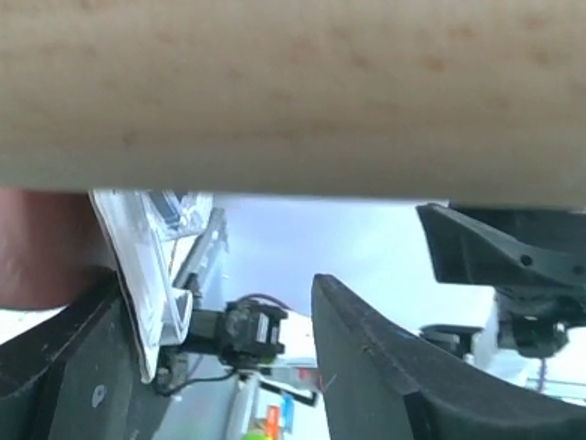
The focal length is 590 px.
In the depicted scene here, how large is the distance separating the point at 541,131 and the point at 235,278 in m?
1.09

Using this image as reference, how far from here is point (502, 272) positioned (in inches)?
16.74

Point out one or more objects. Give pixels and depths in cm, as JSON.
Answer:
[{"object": "wooden post", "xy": [256, 42], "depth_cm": 5.0}]

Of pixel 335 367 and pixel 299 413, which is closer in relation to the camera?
pixel 335 367

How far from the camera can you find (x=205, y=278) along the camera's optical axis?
3.144ft

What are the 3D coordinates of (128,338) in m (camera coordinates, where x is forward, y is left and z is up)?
(0.131, 0.037, -0.027)

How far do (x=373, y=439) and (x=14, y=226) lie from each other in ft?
0.22

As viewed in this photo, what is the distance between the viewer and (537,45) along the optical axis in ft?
0.16

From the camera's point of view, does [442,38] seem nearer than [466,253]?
Yes

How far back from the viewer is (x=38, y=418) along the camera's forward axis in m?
0.07

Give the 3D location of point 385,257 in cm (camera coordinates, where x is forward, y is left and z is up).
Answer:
(104.7, -15.8, -6.5)

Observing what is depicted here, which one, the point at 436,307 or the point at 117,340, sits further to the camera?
the point at 436,307

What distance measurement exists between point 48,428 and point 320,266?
101.1cm

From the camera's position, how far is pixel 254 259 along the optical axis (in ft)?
3.61

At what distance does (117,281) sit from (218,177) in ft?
0.26

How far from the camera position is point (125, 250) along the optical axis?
0.409 ft

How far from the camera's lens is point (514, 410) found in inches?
2.62

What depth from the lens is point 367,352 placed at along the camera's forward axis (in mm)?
94
